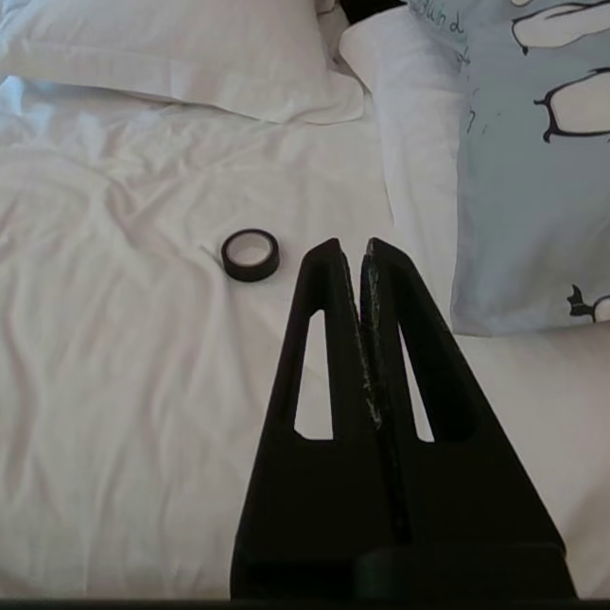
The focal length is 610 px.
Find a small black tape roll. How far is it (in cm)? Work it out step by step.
Location: (243, 271)
Endpoints: (221, 255), (279, 255)
Apparent size = 279 - 221 = 58 px
Actual size ≈ 5.6 cm
Distance = focal length × actual size / apparent size = 610 × 5.6 / 58 = 58.9 cm
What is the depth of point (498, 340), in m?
0.41
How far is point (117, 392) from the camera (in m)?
0.47
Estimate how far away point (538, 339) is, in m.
0.41
